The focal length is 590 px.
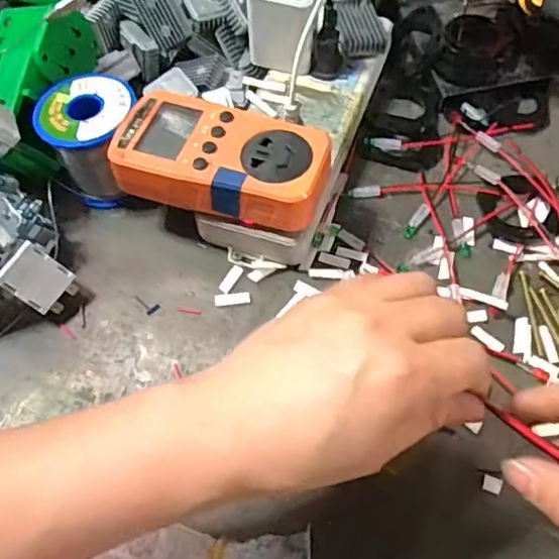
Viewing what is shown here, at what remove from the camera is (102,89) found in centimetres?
38.9

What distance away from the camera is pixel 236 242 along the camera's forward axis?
38.0 centimetres

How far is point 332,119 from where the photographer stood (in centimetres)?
40.8

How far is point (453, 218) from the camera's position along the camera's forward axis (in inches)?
15.64

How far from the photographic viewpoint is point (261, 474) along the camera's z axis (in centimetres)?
20.4

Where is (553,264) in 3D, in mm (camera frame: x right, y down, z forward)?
(173, -9, 373)

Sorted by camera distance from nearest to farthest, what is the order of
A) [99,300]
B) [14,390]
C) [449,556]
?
[449,556], [14,390], [99,300]

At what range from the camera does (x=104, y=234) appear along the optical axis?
408mm

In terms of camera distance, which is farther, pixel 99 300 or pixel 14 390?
pixel 99 300

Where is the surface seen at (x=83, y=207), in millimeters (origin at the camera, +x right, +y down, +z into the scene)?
(-138, -51, 414)

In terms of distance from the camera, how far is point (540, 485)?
0.228 metres

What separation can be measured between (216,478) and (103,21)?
0.395 m

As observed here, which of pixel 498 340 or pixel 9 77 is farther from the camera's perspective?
pixel 9 77

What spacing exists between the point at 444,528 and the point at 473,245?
177 millimetres

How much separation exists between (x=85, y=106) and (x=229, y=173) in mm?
124

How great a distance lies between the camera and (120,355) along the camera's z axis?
35.7 cm

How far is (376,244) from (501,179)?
0.101m

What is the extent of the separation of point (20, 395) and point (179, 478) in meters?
0.184

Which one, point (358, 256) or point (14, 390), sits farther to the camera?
point (358, 256)

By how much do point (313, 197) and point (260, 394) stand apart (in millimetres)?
164

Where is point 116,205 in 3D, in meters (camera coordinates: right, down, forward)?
(-0.116, -0.053, 0.419)

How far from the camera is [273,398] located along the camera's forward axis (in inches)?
8.39

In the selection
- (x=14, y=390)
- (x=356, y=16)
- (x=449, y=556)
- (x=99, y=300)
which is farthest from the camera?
(x=356, y=16)
